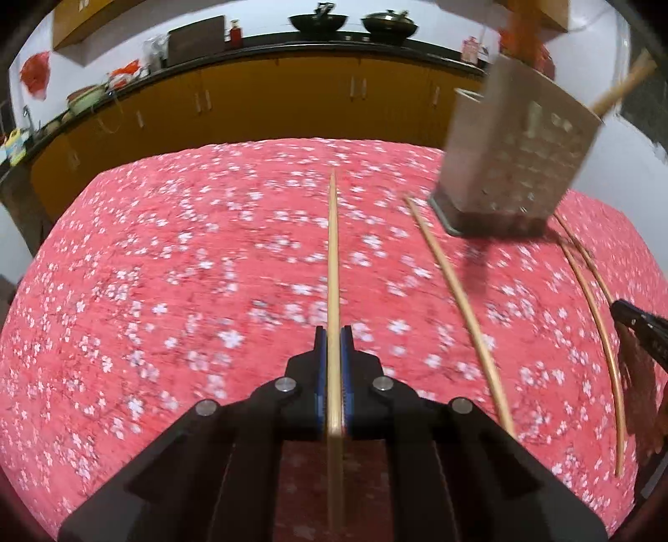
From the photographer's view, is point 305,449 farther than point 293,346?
No

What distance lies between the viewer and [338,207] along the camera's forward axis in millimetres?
202

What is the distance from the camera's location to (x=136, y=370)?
10.7cm

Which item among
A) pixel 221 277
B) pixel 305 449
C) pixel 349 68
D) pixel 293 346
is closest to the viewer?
pixel 305 449

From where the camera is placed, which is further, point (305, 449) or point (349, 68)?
point (349, 68)

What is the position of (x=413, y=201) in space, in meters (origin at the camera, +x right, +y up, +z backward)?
(0.071, 0.062, -0.213)

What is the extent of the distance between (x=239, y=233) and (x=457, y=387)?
174 mm

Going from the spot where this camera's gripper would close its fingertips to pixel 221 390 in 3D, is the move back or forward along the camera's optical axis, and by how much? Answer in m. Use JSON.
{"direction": "back", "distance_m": 0.022}

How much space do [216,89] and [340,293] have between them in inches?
50.99

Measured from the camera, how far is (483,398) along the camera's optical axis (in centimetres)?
10.8

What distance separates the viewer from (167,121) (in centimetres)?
96.7

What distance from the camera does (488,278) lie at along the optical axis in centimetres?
16.1

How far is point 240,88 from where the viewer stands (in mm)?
929

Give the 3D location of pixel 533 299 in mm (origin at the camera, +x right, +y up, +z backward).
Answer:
(151, -21, -149)

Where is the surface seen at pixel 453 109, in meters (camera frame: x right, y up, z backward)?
(0.650, 0.876, -1.068)

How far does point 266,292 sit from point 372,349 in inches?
2.69

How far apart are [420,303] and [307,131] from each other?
4.156 ft

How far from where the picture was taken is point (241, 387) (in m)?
0.111

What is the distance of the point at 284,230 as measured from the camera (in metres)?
0.183

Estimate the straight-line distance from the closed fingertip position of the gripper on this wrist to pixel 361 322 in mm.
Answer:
19

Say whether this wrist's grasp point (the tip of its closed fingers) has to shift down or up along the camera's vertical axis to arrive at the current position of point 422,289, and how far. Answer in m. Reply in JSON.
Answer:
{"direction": "up", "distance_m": 0.024}

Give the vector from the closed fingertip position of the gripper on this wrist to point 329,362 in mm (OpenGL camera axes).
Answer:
(-1, -2, 32)

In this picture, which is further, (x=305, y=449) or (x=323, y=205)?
(x=323, y=205)

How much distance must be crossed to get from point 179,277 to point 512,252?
25.8cm

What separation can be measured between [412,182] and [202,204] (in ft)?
0.651

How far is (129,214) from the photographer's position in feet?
0.639

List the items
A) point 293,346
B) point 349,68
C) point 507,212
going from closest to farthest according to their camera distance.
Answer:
point 293,346
point 507,212
point 349,68
